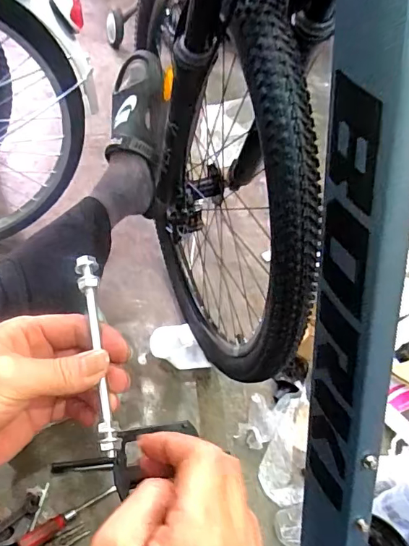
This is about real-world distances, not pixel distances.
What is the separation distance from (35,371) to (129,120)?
2.248 ft

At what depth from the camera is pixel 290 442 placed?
2.916 ft

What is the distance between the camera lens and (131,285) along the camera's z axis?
1.103 metres

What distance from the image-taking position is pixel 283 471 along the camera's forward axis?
85.1 centimetres

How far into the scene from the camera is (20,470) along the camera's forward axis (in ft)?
2.391

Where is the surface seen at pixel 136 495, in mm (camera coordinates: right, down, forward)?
(-36, 117, 219)

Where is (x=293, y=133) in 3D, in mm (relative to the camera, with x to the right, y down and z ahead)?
(73, -121, 498)

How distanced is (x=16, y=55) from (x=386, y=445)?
37.74 inches

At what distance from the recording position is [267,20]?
0.505 meters

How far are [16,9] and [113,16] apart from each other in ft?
3.538

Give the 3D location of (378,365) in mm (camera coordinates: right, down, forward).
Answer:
(119, 74, 360)

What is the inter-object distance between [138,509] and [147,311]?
803 millimetres

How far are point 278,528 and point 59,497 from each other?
391 mm

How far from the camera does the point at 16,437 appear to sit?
0.269 m

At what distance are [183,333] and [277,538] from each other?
1.396 ft

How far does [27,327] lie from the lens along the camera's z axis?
27.3 centimetres

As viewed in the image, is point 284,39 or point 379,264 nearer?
point 379,264

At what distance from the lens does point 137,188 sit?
0.828 meters

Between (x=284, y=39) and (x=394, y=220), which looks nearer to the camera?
(x=394, y=220)

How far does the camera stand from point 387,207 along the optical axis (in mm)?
334
